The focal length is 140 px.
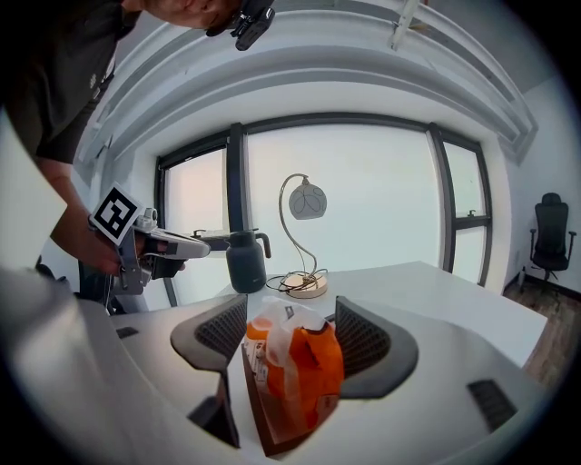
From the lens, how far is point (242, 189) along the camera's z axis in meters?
0.895

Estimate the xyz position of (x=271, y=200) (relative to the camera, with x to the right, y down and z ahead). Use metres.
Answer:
(-0.124, -0.216, 0.941)

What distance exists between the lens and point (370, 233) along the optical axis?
34.80 inches

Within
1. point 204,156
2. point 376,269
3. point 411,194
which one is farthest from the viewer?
point 204,156

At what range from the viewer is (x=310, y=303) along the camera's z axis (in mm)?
373

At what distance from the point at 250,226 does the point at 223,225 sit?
0.221 meters

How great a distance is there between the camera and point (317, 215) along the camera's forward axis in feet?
1.467

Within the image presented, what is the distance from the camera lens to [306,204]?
1.377 ft

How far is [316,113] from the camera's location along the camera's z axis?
0.810 meters

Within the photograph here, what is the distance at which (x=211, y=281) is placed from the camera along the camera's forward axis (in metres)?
1.050

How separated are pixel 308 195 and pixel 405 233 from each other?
3.060ft

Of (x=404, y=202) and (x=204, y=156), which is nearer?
(x=404, y=202)

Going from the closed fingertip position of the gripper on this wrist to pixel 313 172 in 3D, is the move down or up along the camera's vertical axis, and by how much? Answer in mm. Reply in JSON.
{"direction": "up", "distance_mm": 461}

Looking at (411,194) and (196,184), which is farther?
(196,184)

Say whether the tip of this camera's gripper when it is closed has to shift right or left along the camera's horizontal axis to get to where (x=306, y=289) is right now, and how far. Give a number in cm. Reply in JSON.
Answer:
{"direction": "right", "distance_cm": 6.0}

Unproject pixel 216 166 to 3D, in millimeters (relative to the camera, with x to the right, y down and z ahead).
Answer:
(-579, -511, 954)

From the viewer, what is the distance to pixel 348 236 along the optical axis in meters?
0.902

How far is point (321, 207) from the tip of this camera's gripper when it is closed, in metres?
0.370

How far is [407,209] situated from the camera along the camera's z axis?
33.08 inches

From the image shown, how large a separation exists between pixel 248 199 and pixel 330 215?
23.14 inches

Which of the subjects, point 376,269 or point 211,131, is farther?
point 211,131

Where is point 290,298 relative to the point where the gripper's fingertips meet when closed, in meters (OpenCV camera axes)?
(0.011, 0.160, 0.301)

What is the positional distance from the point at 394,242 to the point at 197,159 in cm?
171.8

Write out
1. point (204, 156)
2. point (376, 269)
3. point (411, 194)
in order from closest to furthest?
1. point (376, 269)
2. point (411, 194)
3. point (204, 156)

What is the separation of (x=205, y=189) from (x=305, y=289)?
106.6 cm

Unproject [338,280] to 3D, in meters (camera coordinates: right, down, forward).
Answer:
(0.189, 0.192, 0.501)

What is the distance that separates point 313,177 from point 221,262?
94.8 cm
